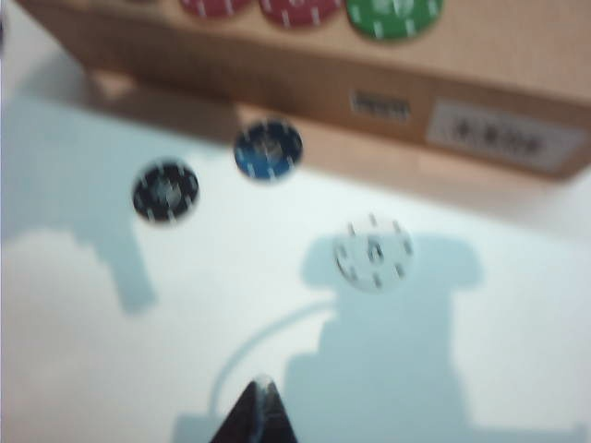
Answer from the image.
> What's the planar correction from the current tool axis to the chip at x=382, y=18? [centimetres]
3.9 cm right; 6.2 cm up.
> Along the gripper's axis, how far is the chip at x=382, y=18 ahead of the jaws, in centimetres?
Approximately 12.4 cm.
